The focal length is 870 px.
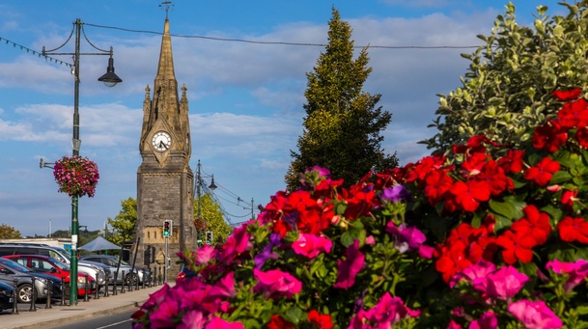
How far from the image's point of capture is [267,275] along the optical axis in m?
3.49

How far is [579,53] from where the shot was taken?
5473mm

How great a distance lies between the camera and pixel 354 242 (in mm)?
3529

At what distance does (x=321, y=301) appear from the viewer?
11.9 feet

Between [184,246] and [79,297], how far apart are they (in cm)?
4358

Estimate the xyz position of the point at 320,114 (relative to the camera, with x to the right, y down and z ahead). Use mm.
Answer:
(1206, -2324, 40125)

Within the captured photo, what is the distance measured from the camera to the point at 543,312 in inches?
113

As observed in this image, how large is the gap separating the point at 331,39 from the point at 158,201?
130 ft

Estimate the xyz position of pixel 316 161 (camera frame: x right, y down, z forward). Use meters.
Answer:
(1.02, -0.13, 39.69)

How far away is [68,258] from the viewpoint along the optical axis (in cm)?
3709

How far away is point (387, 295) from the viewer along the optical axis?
130 inches

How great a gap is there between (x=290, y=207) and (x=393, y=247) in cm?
68

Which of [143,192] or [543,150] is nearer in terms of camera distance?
[543,150]

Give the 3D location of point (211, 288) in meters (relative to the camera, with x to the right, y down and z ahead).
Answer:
(-0.34, 0.52, 3.61)

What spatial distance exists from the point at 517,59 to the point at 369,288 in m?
2.67

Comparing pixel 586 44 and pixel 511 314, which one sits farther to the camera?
pixel 586 44

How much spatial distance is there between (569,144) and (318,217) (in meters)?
1.16

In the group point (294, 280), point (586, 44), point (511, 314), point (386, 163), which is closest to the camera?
point (511, 314)

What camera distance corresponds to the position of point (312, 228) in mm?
3785

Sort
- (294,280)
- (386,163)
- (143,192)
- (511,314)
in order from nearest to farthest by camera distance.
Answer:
(511,314) → (294,280) → (386,163) → (143,192)

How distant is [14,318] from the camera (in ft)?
67.9

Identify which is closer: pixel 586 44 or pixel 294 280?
pixel 294 280

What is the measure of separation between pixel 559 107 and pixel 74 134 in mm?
23041
